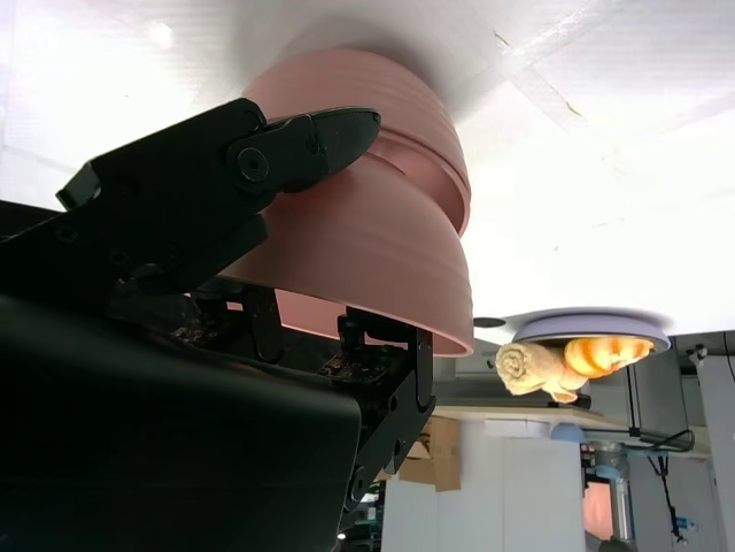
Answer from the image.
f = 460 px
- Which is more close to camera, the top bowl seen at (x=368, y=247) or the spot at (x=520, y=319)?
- The top bowl seen at (x=368, y=247) is closer.
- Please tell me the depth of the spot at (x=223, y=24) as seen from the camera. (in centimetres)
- 19.5 centimetres from the camera.
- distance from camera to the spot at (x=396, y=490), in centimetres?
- Maybe 226.1 centimetres.
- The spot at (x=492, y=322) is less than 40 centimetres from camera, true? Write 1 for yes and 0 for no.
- 0
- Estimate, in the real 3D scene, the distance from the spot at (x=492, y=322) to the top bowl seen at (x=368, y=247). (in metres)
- Roughly 0.517 metres in a straight line.
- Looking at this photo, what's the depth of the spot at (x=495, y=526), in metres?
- I'd estimate 1.895 metres.
